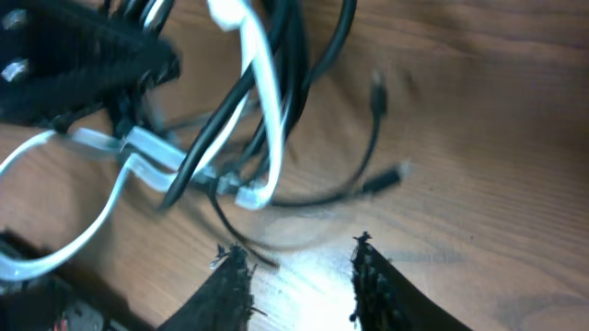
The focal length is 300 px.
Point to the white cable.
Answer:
[262, 101]

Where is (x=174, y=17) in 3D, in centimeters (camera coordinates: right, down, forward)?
(-16.9, -21.2, 42.6)

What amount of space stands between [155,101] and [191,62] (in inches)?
2.96

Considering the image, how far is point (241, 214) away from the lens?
0.338m

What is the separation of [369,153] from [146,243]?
29.9cm

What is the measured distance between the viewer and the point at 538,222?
0.239 m

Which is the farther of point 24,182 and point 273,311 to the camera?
point 24,182

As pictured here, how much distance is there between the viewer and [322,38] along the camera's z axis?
33.5 centimetres

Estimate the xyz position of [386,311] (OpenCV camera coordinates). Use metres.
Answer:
(0.020, 0.032, 0.064)

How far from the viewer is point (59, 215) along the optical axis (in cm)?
45.2

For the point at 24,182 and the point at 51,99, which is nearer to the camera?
the point at 51,99

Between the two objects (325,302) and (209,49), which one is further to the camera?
(209,49)

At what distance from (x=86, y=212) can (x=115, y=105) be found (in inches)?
14.30

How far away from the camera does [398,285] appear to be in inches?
2.69

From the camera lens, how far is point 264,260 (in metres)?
0.320

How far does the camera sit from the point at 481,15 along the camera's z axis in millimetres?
279

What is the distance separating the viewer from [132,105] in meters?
0.154

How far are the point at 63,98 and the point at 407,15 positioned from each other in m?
0.306
